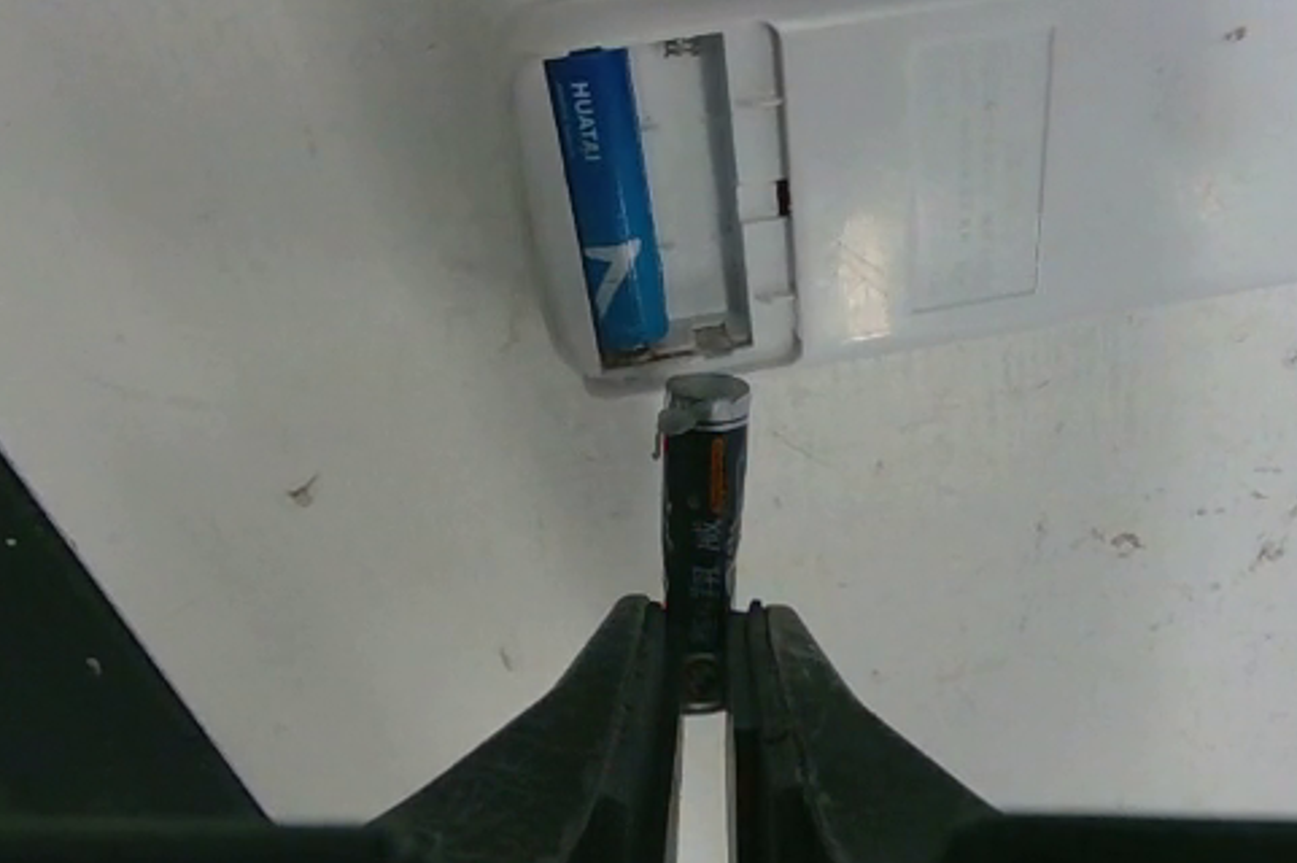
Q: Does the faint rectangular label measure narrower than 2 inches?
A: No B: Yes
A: B
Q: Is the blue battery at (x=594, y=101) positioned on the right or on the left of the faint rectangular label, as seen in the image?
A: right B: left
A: B
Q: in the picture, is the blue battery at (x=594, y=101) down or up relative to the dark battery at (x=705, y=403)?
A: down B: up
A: B
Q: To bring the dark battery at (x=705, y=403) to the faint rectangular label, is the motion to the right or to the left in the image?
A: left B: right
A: B
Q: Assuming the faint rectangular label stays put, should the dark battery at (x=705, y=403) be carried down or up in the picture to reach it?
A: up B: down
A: A
